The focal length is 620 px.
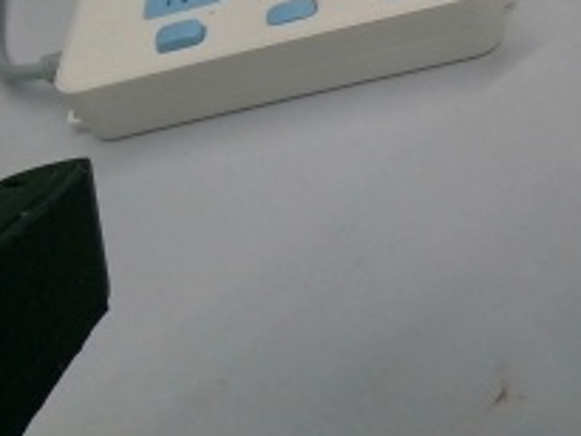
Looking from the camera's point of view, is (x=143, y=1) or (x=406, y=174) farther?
(x=143, y=1)

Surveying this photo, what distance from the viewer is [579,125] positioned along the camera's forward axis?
18.8 cm

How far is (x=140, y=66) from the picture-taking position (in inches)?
8.84

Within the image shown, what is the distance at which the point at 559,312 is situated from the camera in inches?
6.24

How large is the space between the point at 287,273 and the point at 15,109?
0.532 feet

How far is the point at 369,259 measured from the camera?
7.29 inches

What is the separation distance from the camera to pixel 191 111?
0.236 metres

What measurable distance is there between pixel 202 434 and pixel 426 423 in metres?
0.060

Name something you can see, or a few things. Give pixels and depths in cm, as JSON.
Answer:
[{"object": "power strip", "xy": [281, 12], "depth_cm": 21.7}]

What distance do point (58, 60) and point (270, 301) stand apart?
0.469ft

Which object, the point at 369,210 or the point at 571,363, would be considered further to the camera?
the point at 369,210

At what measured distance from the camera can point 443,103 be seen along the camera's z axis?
21.0 centimetres

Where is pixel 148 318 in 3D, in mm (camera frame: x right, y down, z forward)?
(-43, 31, 198)

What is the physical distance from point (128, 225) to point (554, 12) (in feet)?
0.572

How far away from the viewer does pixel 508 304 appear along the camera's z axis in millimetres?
164

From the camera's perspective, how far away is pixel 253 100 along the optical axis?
0.231 metres

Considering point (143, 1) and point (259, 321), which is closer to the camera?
point (259, 321)

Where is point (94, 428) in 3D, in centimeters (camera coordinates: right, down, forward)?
(-5.4, 5.9, 18.2)
